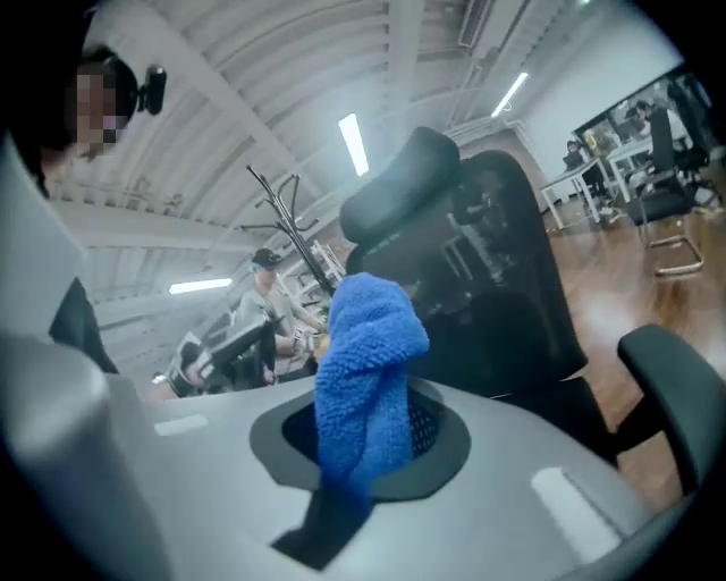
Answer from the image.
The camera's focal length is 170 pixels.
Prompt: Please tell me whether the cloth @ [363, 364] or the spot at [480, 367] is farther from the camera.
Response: The spot at [480, 367] is deeper.

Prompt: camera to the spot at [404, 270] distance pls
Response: Looks like 39.9 centimeters.

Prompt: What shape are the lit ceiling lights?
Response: They are long, narrow rectangles.

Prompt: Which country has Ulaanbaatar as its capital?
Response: Mongolia

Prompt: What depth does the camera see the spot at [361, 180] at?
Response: It's about 249.5 centimeters away.

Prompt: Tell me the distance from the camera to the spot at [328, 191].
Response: 253.3 centimeters or so.

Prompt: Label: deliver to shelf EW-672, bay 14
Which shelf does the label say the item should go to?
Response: Shelf EW-672

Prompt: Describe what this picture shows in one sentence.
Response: A fisheye view of an office shows a blue cloth poking out of a dark opening in a pale surface, with a black office chair behind it and people in the background.

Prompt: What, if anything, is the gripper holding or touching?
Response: No gripper fingers can be clearly seen holding anything, though a blue cloth sticks up from a dark opening in front of the camera.

